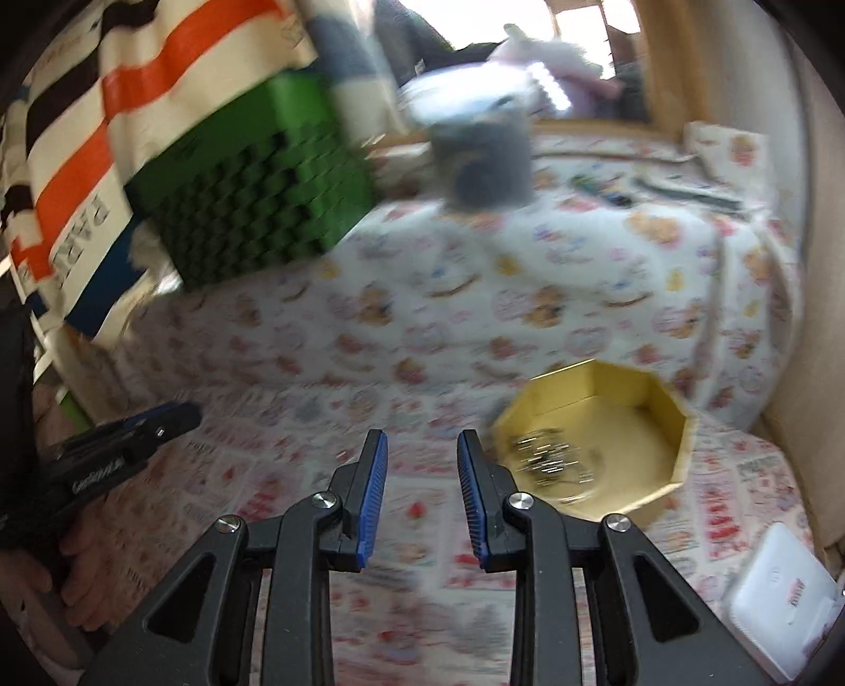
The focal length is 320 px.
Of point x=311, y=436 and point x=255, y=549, point x=255, y=549 is higher.
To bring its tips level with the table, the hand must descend 9.1 centimeters.
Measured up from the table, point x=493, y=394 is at 0.0 centimeters.
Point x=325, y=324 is 6.9 centimeters above the table.
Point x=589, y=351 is 2.9 centimeters above the table.
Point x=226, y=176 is 21.7 centimeters above the table.
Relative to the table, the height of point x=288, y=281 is 11.6 centimeters.
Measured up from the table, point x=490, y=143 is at 19.2 centimeters.
